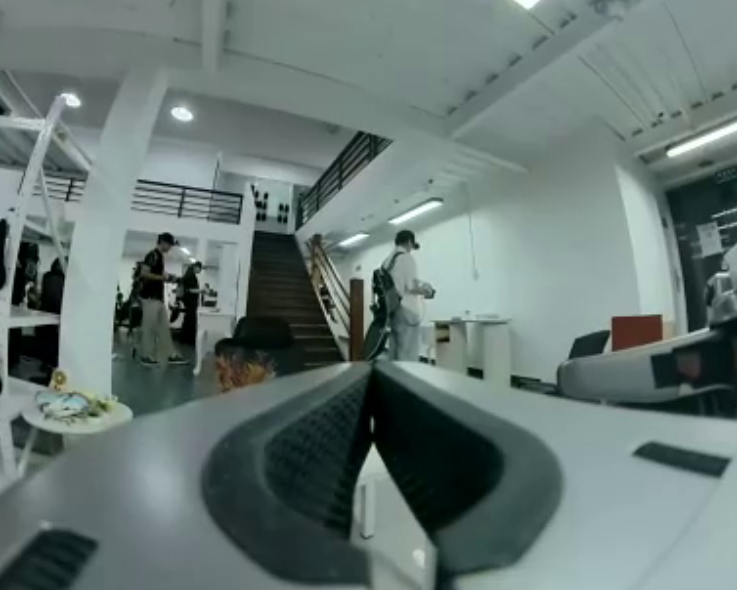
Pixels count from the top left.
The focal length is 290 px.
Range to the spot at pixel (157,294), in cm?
328.5 centimetres.

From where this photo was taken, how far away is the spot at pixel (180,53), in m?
1.301 metres.

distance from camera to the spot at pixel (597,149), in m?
2.164 metres.

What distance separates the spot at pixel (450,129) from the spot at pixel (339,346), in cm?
314.8 centimetres.

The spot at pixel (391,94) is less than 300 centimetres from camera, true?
Yes.

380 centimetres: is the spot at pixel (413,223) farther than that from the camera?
Yes.

